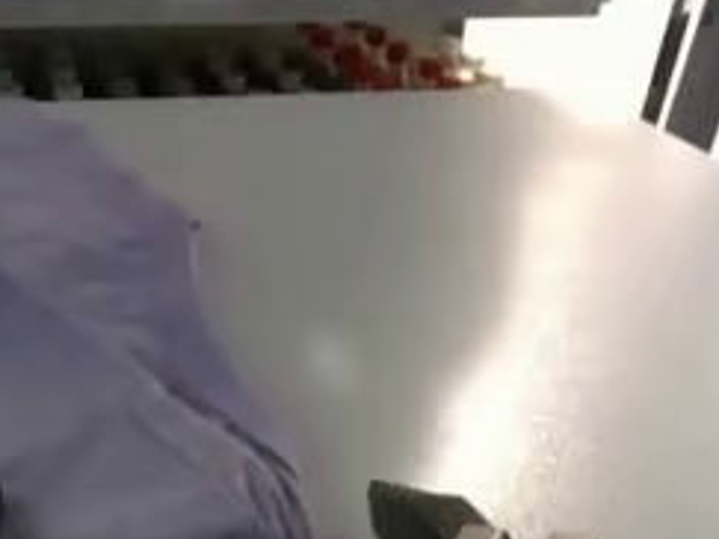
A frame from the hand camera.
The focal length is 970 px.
The range from the camera to the spot at (590, 241) is 39.7 cm.
Of the spot at (531, 7) and the spot at (557, 368), the camera is closer to the spot at (557, 368).
Given the spot at (421, 39) and the spot at (525, 60), the farther one from the lens is the spot at (525, 60).
The spot at (634, 490) is at a depth of 26.6 cm.
Along the camera's viewing axis, the spot at (181, 217) is 34.7 cm out.
The distance separating the spot at (557, 368) and the spot at (634, 490) is roughly 5.4 cm.
